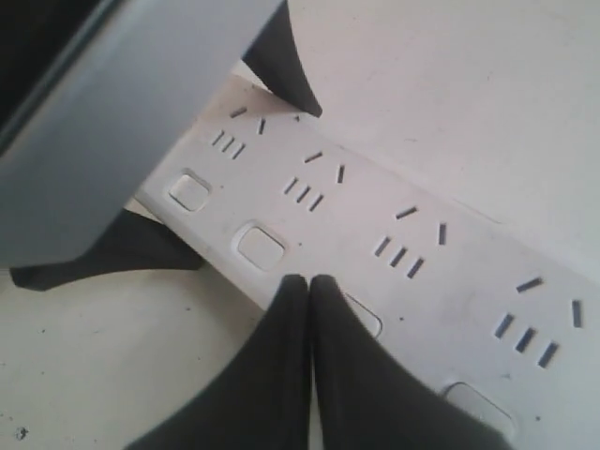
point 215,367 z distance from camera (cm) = 17.4
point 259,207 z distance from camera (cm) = 16.2
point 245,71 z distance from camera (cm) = 23.9
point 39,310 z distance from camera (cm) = 20.8
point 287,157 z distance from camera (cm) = 17.0
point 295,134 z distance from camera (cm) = 17.4
